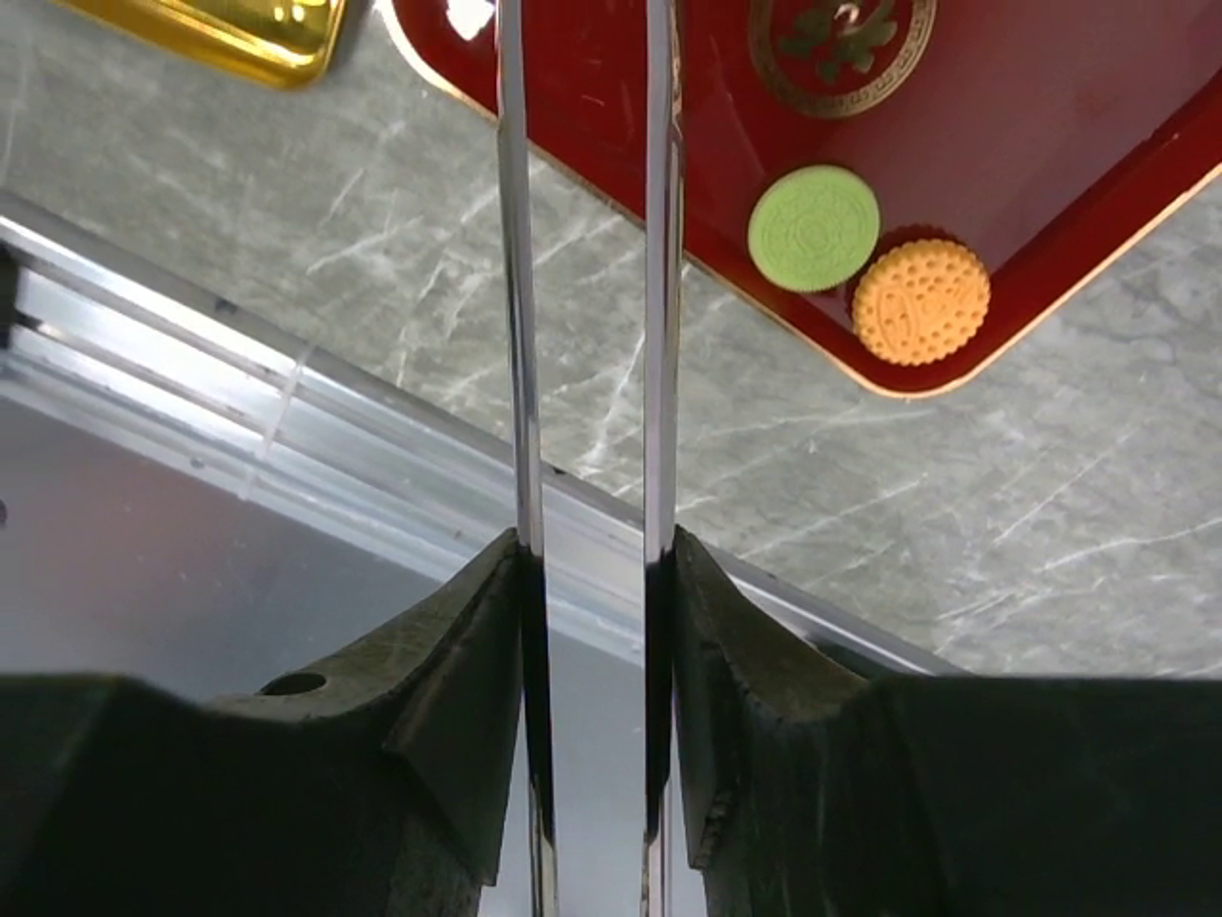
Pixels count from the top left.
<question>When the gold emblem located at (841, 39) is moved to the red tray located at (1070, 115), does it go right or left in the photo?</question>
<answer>right</answer>
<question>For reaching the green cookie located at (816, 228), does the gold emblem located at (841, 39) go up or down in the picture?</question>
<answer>down</answer>
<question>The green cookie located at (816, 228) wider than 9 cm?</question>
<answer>No.</answer>
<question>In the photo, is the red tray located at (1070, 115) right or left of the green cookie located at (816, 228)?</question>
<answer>right</answer>
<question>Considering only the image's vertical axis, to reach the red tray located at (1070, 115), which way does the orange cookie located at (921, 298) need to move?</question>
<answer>up</answer>
